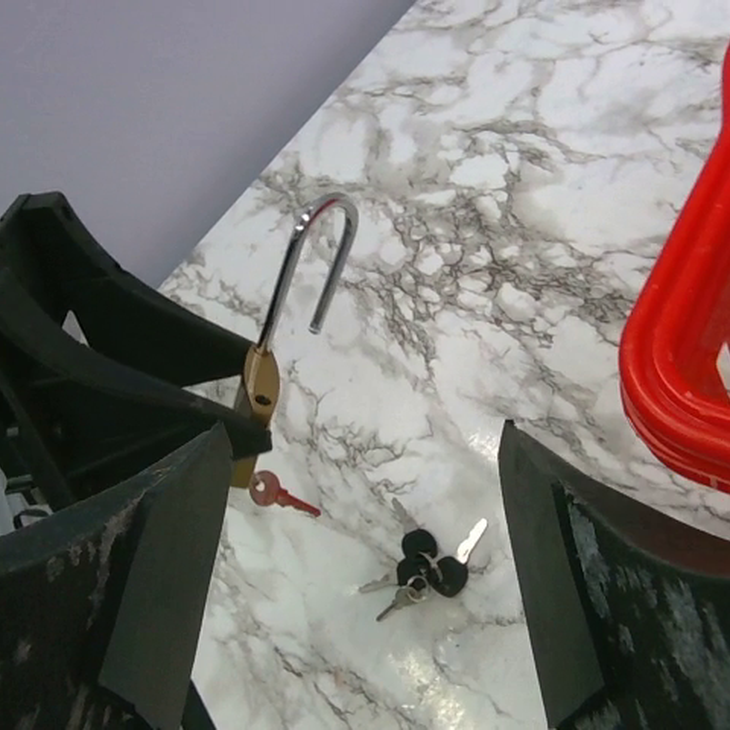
[request] If the brass padlock seen at (256, 402) were spun around to face directly away from the key seen at (449, 584), which side of the picture would it be facing, right or left?
Options: right | left
[reply] left
[request] If the camera image were mistakenly flipped horizontally, would the brass padlock seen at (256, 402) appear to the right or left of the gripper?
Options: right | left
[reply] right
